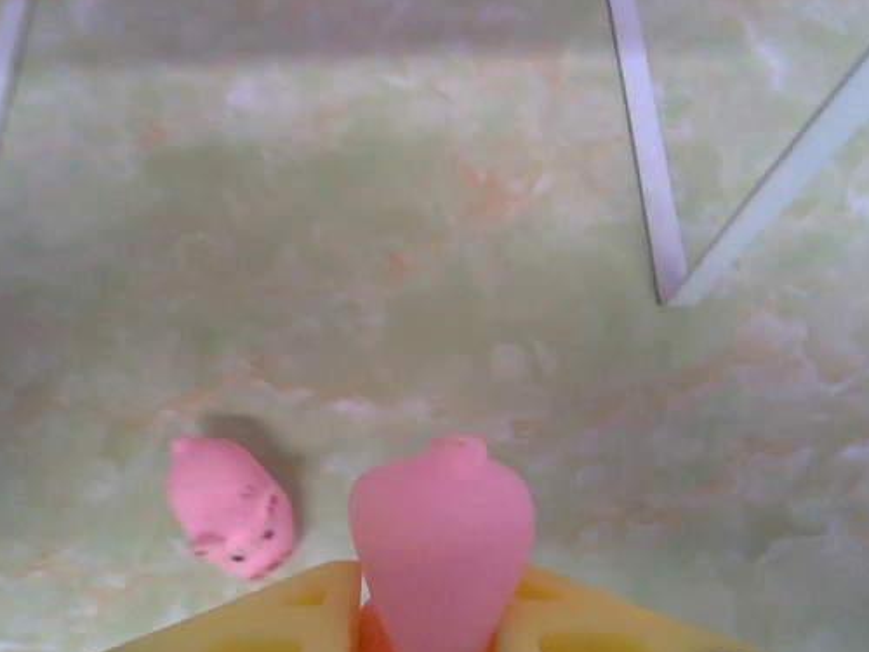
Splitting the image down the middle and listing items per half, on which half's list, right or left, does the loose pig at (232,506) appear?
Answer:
left
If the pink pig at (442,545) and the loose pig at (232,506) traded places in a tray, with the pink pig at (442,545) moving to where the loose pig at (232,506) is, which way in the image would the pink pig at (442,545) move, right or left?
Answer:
left
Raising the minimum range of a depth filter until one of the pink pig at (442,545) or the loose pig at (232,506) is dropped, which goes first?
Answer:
the pink pig
